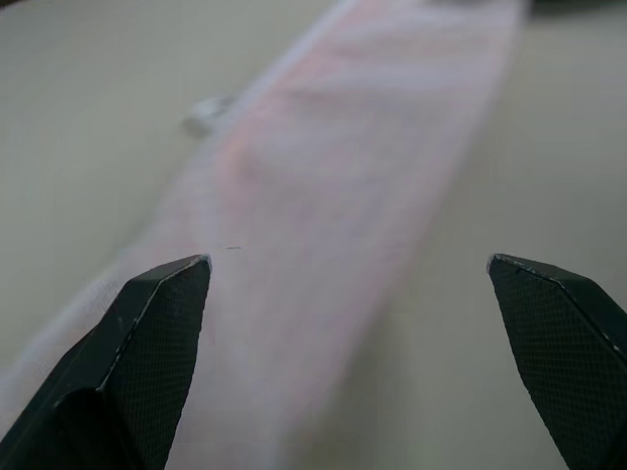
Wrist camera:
(1) Please tell me the depth of the pink strip at (x=324, y=221) as seen from the camera. In mm, please. No need to be exact.
Solution: Approximately 170 millimeters.
(2) Please tell me the depth of the surface at (x=159, y=340) as seen from the camera. In mm, please. No need to be exact.
Solution: Approximately 70 millimeters.
(3) Please tell me the depth of the surface at (x=277, y=264) as seen from the camera. In mm, please. No need to be exact.
Solution: Approximately 158 millimeters.
